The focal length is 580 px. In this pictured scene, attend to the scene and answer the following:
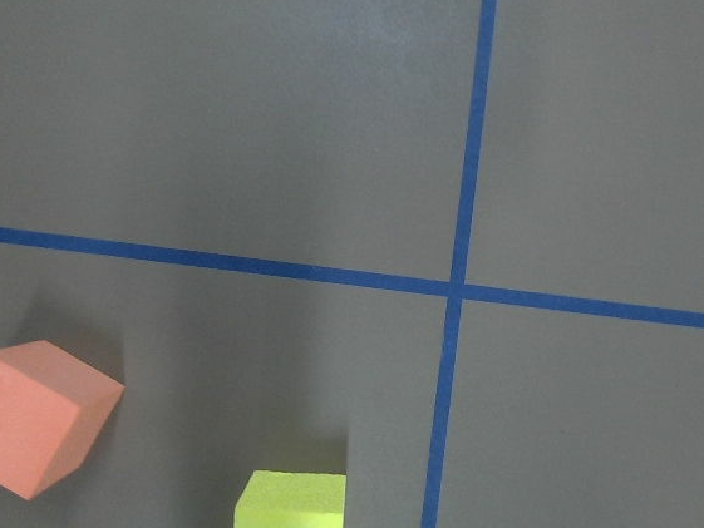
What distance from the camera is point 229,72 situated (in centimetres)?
38.8

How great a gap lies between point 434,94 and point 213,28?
0.155 meters

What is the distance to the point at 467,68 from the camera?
386mm

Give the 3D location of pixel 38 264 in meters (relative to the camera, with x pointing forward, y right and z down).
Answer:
(0.390, -0.208, 0.000)

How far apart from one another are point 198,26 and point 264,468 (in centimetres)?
29.8

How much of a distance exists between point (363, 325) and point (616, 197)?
0.627 feet

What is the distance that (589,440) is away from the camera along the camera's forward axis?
38.4cm

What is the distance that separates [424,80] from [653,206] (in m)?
0.176

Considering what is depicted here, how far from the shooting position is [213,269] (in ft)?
1.273

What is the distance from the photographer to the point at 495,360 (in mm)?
385

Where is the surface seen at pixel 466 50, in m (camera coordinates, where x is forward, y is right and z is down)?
(0.385, 0.077, -0.144)

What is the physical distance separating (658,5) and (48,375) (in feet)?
1.497

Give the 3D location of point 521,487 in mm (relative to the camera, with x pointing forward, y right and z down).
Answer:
(385, 113, 149)

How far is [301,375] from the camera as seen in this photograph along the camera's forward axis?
0.387 metres

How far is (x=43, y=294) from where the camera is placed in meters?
0.390

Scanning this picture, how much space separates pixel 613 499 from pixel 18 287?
1.380 feet

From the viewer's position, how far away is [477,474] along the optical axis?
38.5 centimetres

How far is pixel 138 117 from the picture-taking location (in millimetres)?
389
